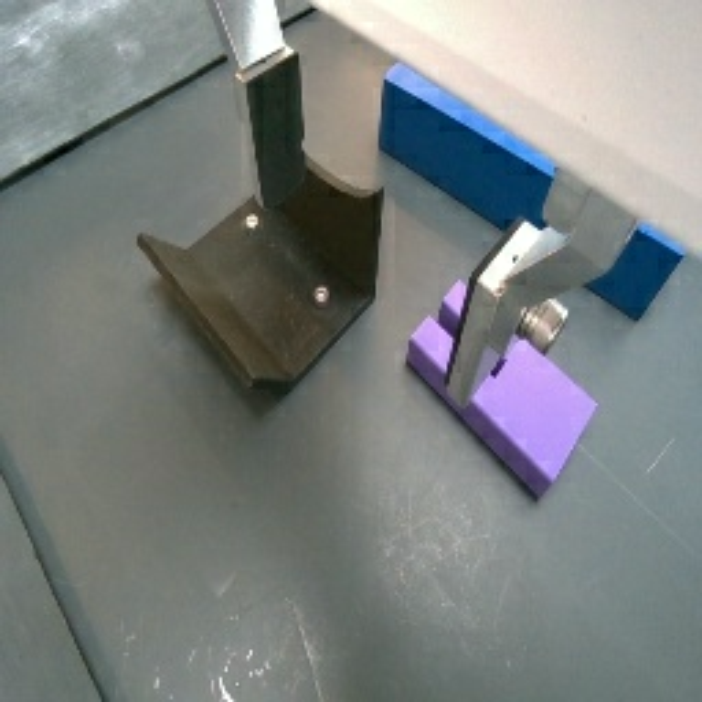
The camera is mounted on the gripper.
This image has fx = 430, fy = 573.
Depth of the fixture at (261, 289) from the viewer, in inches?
The camera is 11.7 inches from the fixture at (261, 289).
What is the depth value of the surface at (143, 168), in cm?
Depth: 36.2 centimetres.
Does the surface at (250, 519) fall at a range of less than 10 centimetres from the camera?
nope
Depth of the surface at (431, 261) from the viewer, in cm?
Close to 32.0 centimetres.
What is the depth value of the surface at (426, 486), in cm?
Roughly 24.5 centimetres from the viewpoint.
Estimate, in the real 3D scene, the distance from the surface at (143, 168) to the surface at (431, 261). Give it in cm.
My estimate is 24.9 centimetres.
